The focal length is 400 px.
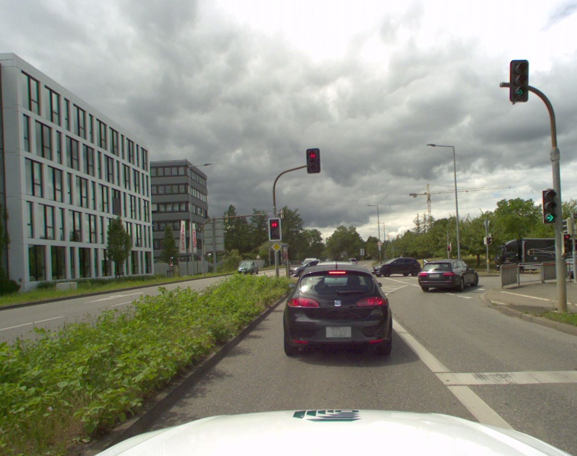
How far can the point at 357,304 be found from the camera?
19.4 ft

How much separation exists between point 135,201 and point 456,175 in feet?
132

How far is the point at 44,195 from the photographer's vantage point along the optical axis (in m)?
36.8

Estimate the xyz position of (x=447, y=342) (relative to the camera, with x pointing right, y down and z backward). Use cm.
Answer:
(289, 204, -693)

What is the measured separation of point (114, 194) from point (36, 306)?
35.4 metres

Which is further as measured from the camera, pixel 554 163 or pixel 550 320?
pixel 554 163

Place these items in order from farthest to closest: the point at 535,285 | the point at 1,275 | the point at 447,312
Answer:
1. the point at 1,275
2. the point at 535,285
3. the point at 447,312

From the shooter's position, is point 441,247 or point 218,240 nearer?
point 218,240

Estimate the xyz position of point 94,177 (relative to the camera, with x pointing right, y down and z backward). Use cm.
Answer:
(-2037, -506, -4487)

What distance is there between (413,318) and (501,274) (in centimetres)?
920

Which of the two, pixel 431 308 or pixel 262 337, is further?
pixel 431 308

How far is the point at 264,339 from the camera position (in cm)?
767

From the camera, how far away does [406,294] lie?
16541 mm

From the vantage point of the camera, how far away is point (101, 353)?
4.63 meters

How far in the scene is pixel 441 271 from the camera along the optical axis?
16.9 meters

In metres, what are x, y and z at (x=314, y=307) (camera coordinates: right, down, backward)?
(0.40, 1.19, -5.96)

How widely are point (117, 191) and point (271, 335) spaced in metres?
46.9

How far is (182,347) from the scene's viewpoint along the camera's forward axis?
540cm

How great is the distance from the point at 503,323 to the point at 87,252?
42.6 metres

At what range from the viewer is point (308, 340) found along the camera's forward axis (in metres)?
5.70

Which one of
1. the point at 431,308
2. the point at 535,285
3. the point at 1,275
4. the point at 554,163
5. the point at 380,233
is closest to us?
the point at 554,163

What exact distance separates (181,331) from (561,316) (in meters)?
7.70

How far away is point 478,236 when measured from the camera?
4354 centimetres
